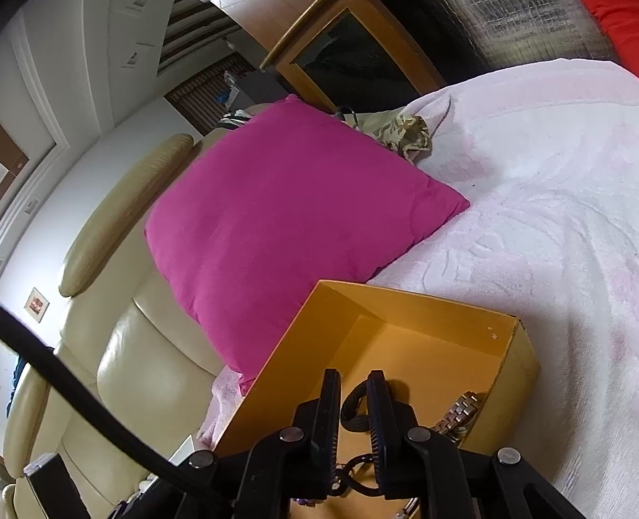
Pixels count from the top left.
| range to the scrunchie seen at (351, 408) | 20.9 cm |
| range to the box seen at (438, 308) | 16.1 cm |
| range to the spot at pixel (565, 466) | 7.9 cm |
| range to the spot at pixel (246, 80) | 354.8 cm |
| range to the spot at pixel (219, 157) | 40.6 cm |
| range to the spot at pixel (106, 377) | 44.0 cm |
